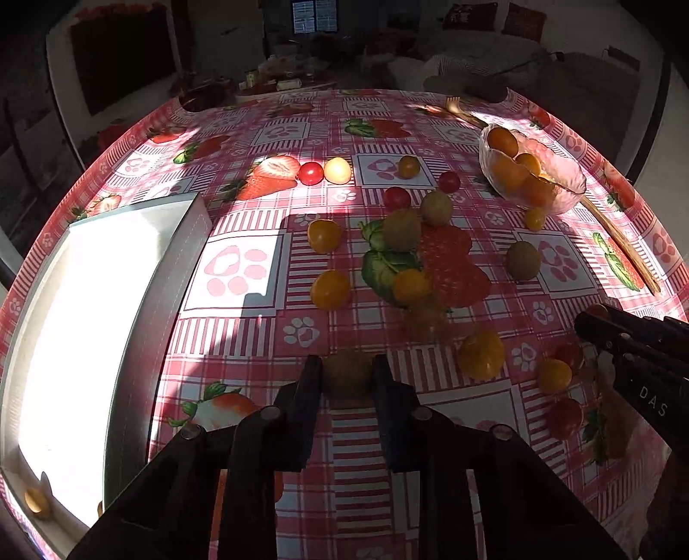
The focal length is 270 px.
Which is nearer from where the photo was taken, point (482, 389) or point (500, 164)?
point (482, 389)

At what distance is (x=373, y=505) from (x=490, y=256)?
172mm

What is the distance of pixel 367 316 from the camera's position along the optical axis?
146 mm

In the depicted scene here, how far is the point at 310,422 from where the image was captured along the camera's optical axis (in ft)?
0.28

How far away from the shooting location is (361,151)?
0.26 m

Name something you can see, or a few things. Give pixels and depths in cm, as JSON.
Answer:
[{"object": "table", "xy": [302, 129], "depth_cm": 30.5}, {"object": "small brownish-green fruit", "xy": [346, 374], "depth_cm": 11.1}]

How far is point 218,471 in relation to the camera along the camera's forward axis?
6.4 cm

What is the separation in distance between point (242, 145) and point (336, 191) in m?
0.18

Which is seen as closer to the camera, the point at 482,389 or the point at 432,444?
the point at 432,444

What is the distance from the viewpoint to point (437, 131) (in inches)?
12.19

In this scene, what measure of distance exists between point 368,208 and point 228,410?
0.17m

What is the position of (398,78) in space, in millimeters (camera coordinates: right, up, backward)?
(410, 1713, -1568)

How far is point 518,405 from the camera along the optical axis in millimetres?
112

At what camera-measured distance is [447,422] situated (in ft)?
0.24

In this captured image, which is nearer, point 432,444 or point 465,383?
point 432,444

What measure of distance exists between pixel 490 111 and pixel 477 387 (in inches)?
22.75

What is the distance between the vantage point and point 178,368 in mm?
125

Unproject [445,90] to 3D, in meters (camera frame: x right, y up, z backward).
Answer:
(0.472, 0.981, -0.937)
